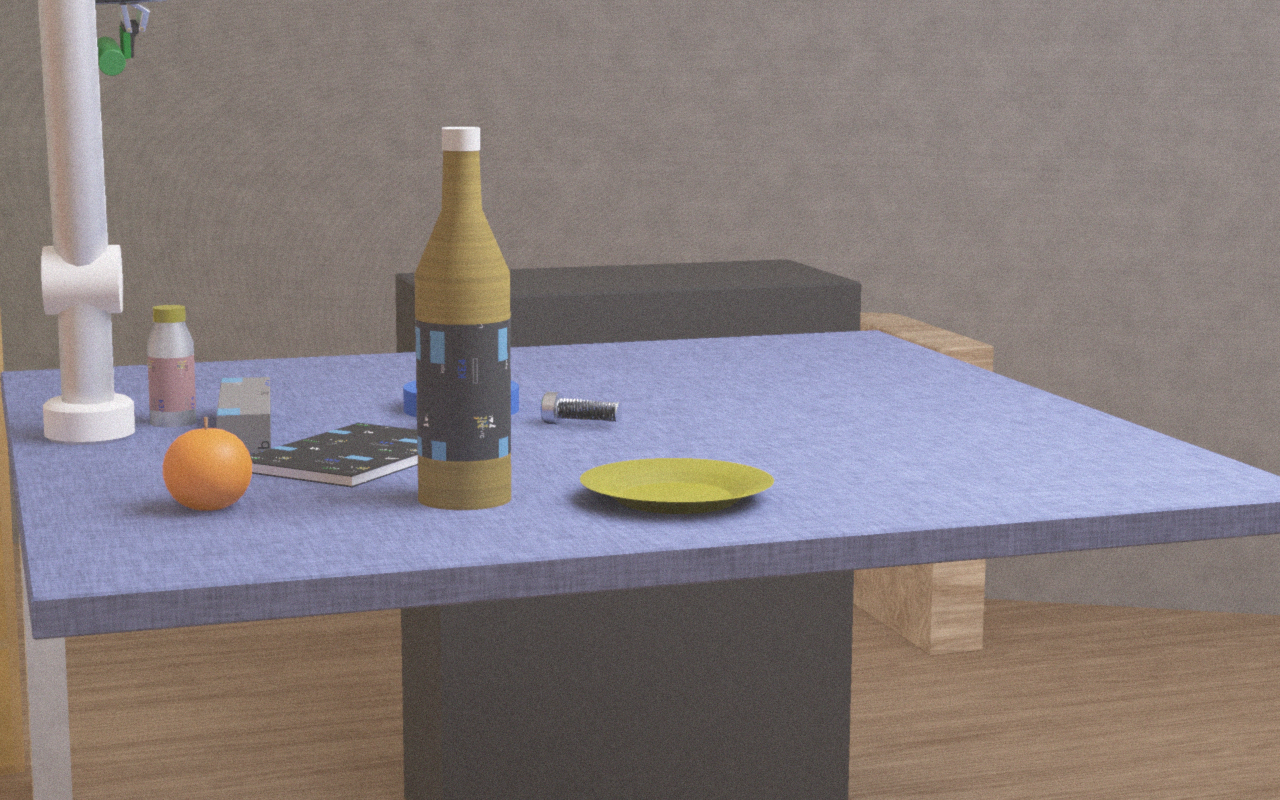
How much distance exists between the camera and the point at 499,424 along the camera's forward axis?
1.67 meters

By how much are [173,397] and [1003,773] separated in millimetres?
2132

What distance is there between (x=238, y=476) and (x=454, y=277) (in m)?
0.23

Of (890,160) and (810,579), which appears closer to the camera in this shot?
(810,579)

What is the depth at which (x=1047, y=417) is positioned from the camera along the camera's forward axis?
2.05 meters

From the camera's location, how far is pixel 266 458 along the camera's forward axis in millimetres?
1804

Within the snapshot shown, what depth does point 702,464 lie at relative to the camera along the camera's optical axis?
1768 mm

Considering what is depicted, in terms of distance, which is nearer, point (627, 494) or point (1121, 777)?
point (627, 494)

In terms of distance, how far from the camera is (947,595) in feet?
14.20

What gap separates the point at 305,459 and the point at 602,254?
3012 mm

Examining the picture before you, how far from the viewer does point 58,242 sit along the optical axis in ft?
6.16

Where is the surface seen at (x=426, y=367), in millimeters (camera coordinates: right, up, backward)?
(-169, 26, -1657)

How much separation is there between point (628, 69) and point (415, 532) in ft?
10.53

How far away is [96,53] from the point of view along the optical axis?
1840mm

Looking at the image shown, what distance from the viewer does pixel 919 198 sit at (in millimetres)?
4625

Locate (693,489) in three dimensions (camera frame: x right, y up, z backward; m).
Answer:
(0.044, -0.074, -1.725)

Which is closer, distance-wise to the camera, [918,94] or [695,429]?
[695,429]
